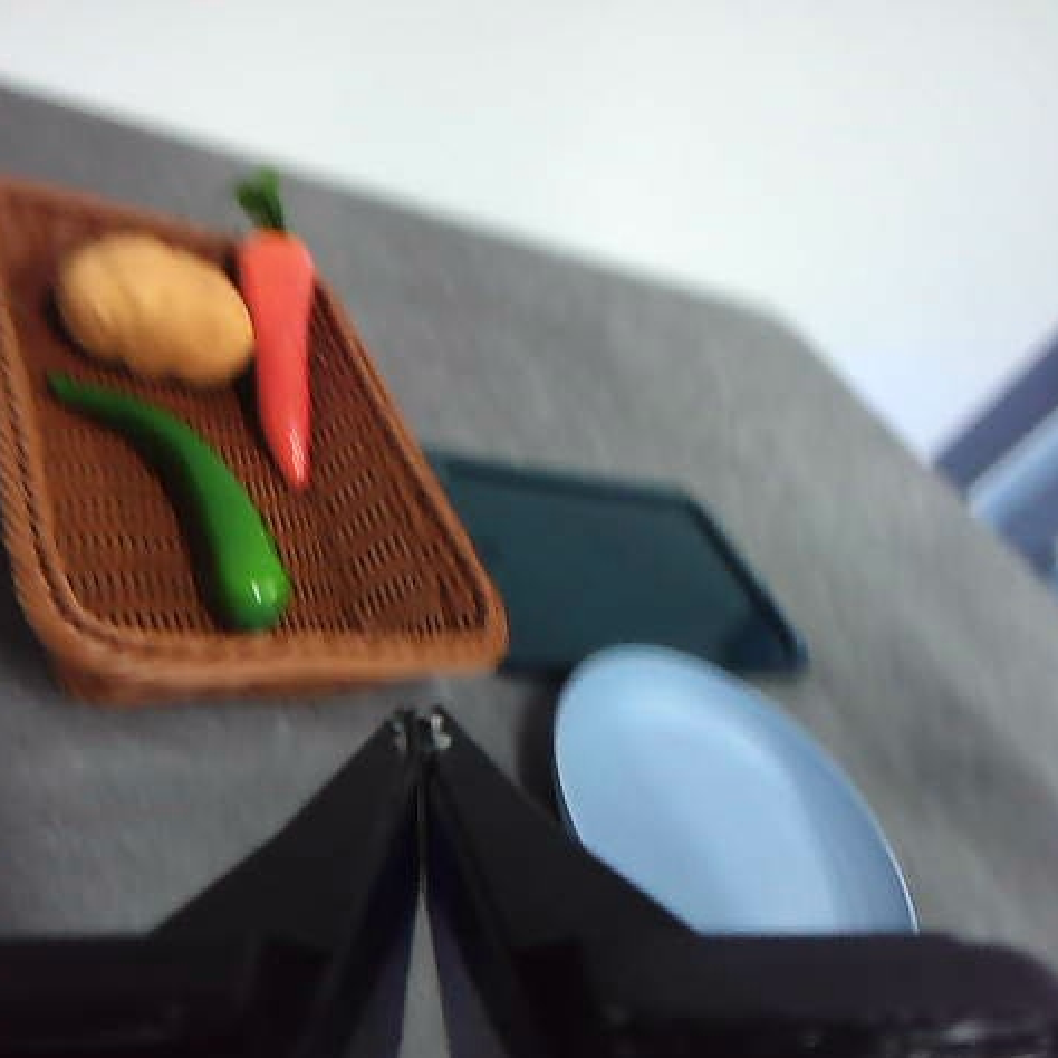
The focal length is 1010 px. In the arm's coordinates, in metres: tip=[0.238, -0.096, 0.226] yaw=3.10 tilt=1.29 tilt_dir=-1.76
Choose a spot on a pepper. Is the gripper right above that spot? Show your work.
Pepper: pixel (186, 492)
Going straight down, the gripper lands: below the picture
Offset right in the picture ≈ -0.021 m
Offset up in the picture ≈ 0.261 m
Picture right, in the arm's axes = (cos(yaw), sin(yaw)) = (cos(3.10), sin(3.10)) = (-0.999, 0.042)
Picture up, in the arm's axes = (-sin(yaw), cos(yaw)) = (-0.042, -0.999)
Move = offset right · picture right + offset up · picture up = -0.021 · (-0.999, 0.042) + 0.261 · (-0.042, -0.999) = (0.010, -0.262) m
Goal = tip + move = (0.238, -0.096) + (0.010, -0.262) = (0.248, -0.358) m
Distance to move = √(0.010² + (-0.262)²) = 0.262 m
Lined up (within 0.02 m)? 0.262 ≥ 0.02, so no
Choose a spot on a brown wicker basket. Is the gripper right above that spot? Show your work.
Brown wicker basket: pixel (36, 568)
Going straight down, the gripper lands: below the picture
Offset right in the picture ≈ -0.062 m
Offset up in the picture ≈ 0.160 m
Picture right, in the arm's axes = (cos(yaw), sin(yaw)) = (cos(3.10), sin(3.10)) = (-0.999, 0.042)
Picture up, in the arm's axes = (-sin(yaw), cos(yaw)) = (-0.042, -0.999)
Move = offset right · picture right + offset up · picture up = -0.062 · (-0.999, 0.042) + 0.160 · (-0.042, -0.999) = (0.055, -0.162) m
Goal = tip + move = (0.238, -0.096) + (0.055, -0.162) = (0.293, -0.258) m
Distance to move = √(0.055² + (-0.162)²) = 0.171 m
Lined up (within 0.02 m)? 0.171 ≥ 0.02, so no
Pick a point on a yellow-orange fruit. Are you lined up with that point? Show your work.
Yellow-orange fruit: pixel (155, 309)
Going straight down, the gripper lands: below the picture
Offset right in the picture ≈ -0.060 m
Offset up in the picture ≈ 0.345 m
Picture right, in the arm's axes = (cos(yaw), sin(yaw)) = (cos(3.10), sin(3.10)) = (-0.999, 0.042)
Picture up, in the arm's axes = (-sin(yaw), cos(yaw)) = (-0.042, -0.999)
Move = offset right · picture right + offset up · picture up = -0.060 · (-0.999, 0.042) + 0.345 · (-0.042, -0.999) = (0.045, -0.347) m
Goal = tip + move = (0.238, -0.096) + (0.045, -0.347) = (0.283, -0.443) m
Distance to move = √(0.045² + (-0.347)²) = 0.350 m
Lined up (within 0.02 m)? 0.350 ≥ 0.02, so no
